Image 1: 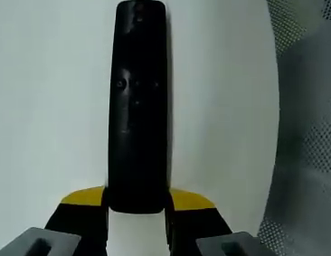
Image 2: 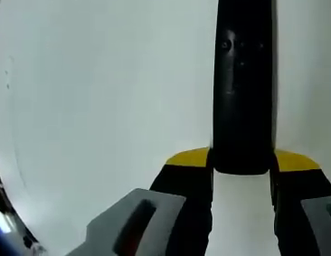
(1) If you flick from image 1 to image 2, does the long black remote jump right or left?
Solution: right
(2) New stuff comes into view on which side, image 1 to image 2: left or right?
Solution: left
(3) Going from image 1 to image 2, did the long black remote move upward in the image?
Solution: yes
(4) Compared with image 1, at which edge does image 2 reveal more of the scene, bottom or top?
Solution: bottom
